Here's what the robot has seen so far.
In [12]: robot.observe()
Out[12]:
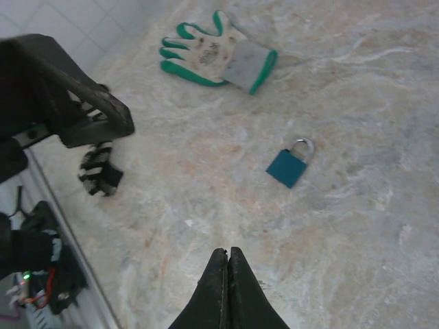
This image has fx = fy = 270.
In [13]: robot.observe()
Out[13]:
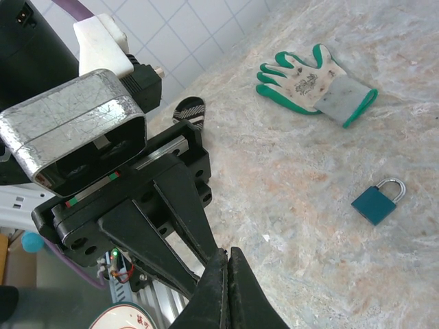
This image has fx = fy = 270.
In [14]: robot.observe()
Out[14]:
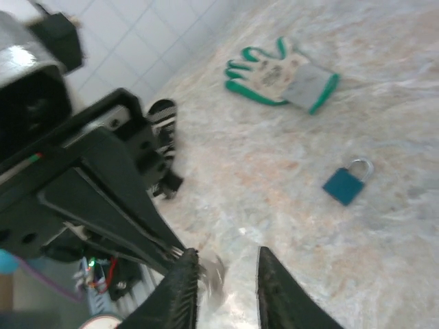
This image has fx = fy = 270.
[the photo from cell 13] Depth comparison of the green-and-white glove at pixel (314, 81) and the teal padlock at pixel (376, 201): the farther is the green-and-white glove.
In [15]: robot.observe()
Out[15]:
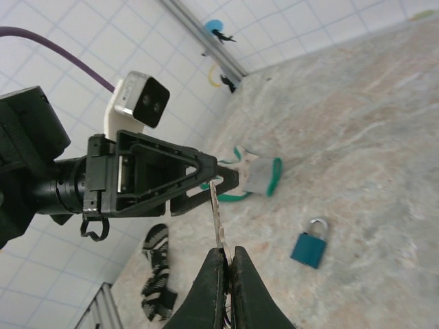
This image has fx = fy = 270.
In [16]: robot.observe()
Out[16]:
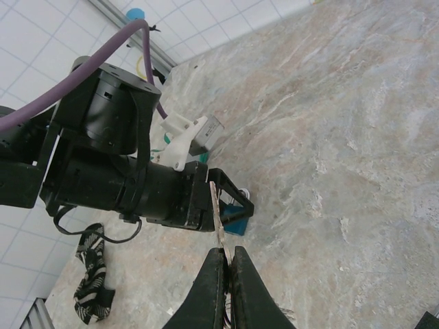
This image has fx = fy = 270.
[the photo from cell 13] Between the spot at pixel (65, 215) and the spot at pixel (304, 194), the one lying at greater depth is the spot at pixel (304, 194).
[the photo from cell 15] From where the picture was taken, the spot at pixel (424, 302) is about 9.2in away.
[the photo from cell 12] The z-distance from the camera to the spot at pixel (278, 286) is 11.6in.
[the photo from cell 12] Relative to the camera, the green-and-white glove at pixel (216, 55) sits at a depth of 16.7in.
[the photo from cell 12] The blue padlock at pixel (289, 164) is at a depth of 12.6in.
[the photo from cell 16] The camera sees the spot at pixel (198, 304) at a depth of 2.3in.
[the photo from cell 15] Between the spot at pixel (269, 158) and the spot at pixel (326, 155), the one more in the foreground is the spot at pixel (326, 155).
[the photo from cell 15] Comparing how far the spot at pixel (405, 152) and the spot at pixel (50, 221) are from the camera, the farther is the spot at pixel (50, 221).
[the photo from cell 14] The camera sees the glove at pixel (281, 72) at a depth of 17.7in.
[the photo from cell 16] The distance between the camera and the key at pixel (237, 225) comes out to 13.0in.
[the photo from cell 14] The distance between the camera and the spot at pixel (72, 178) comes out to 4.9in.
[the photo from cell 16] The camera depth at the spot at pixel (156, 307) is 14.6in.
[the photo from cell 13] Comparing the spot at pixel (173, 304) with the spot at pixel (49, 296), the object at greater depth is the spot at pixel (49, 296).
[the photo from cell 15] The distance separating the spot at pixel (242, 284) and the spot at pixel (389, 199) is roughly 11.8in.
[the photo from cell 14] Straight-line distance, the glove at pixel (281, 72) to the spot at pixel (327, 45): 3.5in.
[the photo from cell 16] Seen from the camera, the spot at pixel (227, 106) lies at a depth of 19.7in.
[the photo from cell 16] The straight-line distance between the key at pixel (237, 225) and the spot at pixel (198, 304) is 10.9in.
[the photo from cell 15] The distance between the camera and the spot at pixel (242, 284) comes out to 2.6in.
